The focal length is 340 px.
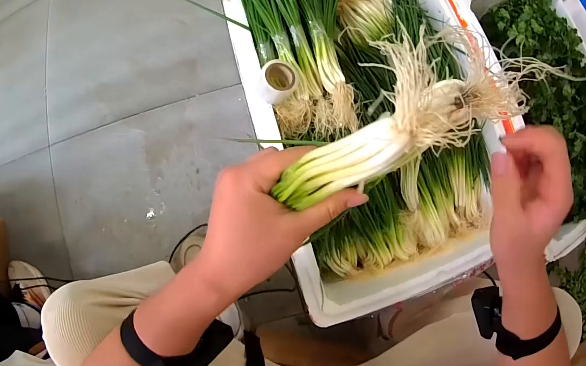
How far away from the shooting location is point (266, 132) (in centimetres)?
51.7

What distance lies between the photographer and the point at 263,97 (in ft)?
1.677

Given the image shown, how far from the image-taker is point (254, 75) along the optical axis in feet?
1.696

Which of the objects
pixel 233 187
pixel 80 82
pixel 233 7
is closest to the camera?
pixel 233 187

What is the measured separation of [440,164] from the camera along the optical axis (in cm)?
60.0

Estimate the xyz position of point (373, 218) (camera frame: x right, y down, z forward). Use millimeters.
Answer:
(138, 62, 560)

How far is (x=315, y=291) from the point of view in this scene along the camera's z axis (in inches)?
19.39

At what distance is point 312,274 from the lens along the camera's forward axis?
0.495 m

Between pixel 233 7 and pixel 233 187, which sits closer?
pixel 233 187

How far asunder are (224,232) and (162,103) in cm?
69.0

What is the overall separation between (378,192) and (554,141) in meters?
0.376

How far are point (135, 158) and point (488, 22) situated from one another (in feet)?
3.188

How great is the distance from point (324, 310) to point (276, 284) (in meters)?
0.307

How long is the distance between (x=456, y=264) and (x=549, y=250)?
24.1 centimetres

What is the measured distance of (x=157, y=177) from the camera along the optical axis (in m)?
0.789

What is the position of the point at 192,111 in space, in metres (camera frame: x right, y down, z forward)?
(-0.254, -0.179, 0.807)

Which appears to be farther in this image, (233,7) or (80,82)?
(80,82)

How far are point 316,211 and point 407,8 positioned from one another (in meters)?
0.520

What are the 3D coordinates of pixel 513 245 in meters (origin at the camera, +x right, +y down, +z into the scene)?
(0.170, 0.050, 0.215)

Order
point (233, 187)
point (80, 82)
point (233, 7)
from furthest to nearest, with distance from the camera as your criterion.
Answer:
point (80, 82) > point (233, 7) > point (233, 187)

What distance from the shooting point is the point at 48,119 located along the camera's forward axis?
2.527 ft

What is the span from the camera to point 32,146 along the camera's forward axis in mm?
748
